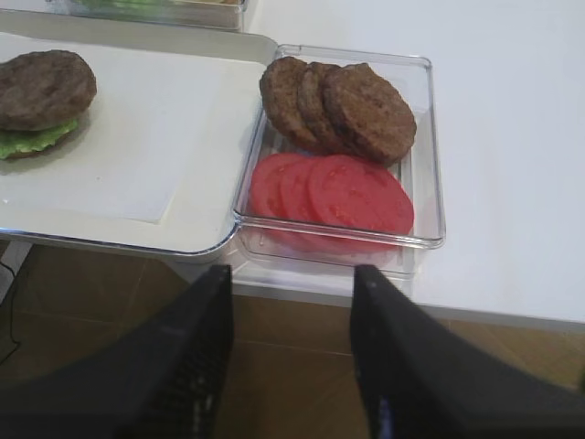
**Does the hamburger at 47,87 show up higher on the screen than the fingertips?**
Yes.

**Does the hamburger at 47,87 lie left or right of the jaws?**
Looks like left.

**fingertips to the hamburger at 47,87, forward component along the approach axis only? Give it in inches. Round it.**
Estimated 10 inches.

